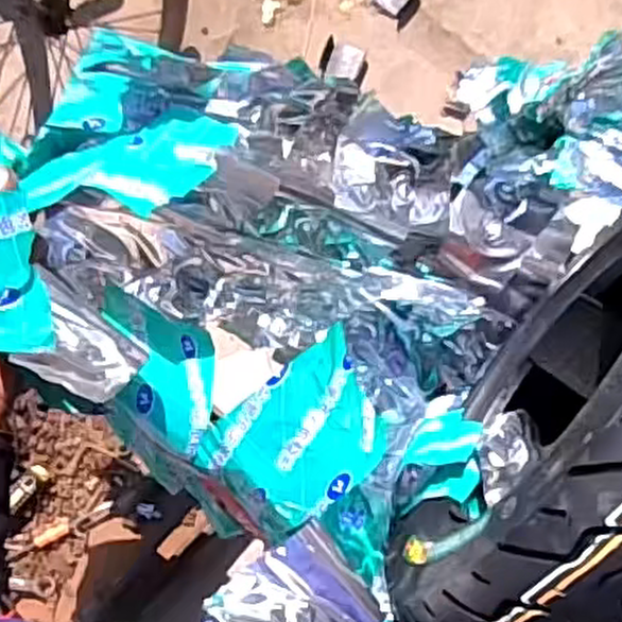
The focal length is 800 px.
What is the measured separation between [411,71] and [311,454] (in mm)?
1201

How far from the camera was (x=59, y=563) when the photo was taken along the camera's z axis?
2.539 feet

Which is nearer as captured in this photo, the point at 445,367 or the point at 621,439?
the point at 621,439

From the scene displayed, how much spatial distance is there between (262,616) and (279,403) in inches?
4.39

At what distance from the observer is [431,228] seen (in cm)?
59.1

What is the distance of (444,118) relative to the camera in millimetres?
1471

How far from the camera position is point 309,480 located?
414 mm

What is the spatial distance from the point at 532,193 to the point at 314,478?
0.298m

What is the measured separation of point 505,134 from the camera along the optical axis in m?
1.388

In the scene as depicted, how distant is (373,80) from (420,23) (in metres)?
0.119

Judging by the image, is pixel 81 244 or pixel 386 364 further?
pixel 386 364

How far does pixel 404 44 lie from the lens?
4.928 ft

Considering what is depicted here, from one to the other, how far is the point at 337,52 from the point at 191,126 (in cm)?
116.3

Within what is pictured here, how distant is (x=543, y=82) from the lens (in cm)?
133.2

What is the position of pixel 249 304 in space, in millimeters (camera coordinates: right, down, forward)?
(-50, -2, 667)

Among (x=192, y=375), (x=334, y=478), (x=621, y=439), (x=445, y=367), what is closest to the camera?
(x=621, y=439)

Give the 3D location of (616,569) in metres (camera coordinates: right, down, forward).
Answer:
(0.125, 0.106, 0.320)

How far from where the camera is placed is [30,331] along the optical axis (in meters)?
0.355

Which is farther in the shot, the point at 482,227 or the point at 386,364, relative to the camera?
the point at 386,364

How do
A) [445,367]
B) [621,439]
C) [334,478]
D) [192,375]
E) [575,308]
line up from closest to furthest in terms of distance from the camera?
[621,439] < [334,478] < [192,375] < [575,308] < [445,367]

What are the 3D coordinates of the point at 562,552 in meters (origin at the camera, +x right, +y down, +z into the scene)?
(0.106, 0.102, 0.329)

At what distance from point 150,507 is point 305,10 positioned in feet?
3.413

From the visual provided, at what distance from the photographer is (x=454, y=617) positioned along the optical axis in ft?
1.227
